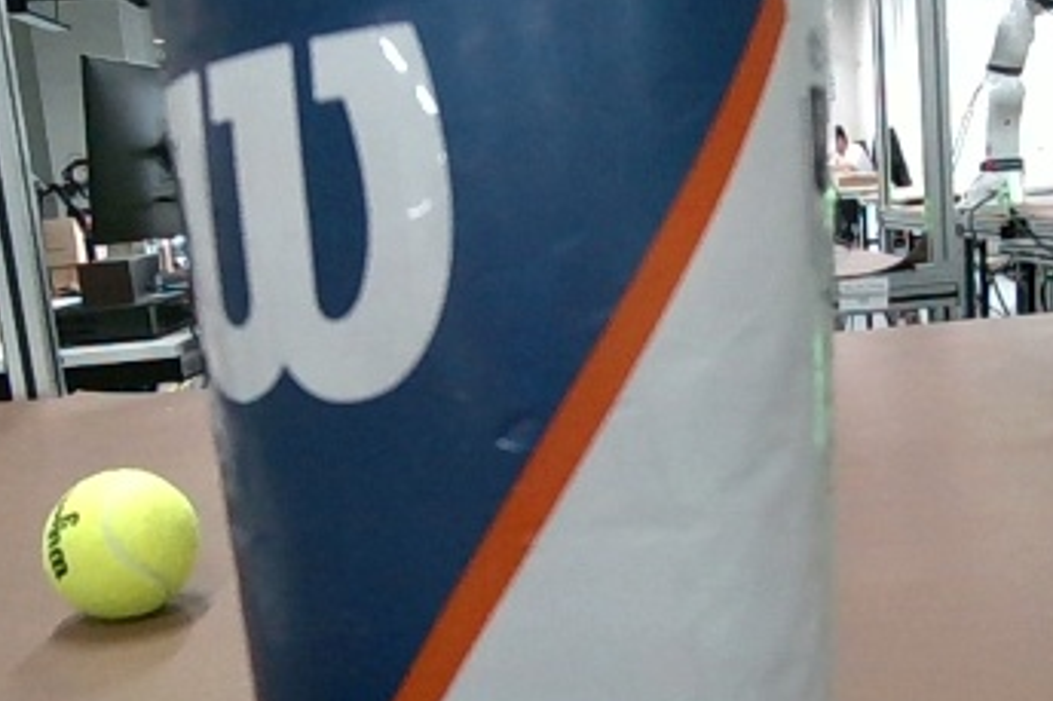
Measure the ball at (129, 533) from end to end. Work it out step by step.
True span ≈ 6.7 cm
Edges: (65, 598), (176, 488)
Span in pixels = √((176 - 65)² + (598 - 488)²) = 156 px
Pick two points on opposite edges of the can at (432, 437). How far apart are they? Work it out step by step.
True span ≈ 5.8 cm
Edges: (218, 437), (824, 437)
Span in pixels = 824 - 218 = 606 px
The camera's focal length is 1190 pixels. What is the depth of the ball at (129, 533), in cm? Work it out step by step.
Distance = focal length × true span / span in pixels = 1190 × 6.7 / 156 = 51.1 cm
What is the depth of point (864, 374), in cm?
101.3
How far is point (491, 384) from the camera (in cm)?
10.0
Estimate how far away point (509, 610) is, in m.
0.10
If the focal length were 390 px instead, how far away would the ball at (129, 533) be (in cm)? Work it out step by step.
Distance = focal length × true span / span in pixels = 390 × 6.7 / 156 = 16.8 cm
